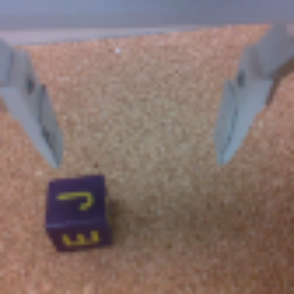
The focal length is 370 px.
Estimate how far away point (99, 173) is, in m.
0.28
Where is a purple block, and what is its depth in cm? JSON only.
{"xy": [75, 215], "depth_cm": 21.8}
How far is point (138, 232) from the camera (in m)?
0.24
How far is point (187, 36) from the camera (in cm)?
37.2
